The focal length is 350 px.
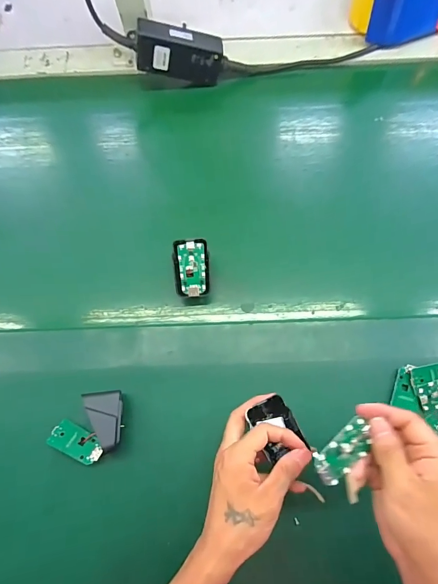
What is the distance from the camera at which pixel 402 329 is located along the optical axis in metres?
0.417

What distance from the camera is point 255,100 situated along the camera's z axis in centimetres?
65.6

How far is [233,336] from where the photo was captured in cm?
41.8

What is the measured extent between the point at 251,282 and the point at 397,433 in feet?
1.623

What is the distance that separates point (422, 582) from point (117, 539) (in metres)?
0.338

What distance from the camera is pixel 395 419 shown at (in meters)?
0.284

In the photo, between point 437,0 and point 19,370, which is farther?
point 437,0

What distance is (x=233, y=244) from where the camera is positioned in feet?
2.447

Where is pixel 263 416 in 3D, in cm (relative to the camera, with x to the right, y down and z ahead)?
(4.4, 12.3, 32.7)

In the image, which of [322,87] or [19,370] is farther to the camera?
[322,87]

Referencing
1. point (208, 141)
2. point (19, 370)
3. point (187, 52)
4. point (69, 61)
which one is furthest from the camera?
point (208, 141)

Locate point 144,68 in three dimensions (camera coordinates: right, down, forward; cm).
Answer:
(-10.1, -30.3, 55.2)

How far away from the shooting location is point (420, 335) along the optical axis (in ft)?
1.354

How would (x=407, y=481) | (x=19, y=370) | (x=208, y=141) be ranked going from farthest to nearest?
(x=208, y=141) > (x=19, y=370) > (x=407, y=481)

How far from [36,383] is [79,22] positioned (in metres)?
0.587

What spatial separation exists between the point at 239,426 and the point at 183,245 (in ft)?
0.750

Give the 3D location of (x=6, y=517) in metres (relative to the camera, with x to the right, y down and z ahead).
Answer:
(-0.256, 0.275, 0.403)

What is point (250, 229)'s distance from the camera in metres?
0.737

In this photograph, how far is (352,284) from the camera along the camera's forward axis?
699mm

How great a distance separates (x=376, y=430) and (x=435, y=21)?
60.3 centimetres

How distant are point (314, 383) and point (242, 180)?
44.4 centimetres

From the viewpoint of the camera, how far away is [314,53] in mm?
591

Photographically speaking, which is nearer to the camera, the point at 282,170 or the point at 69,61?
the point at 69,61
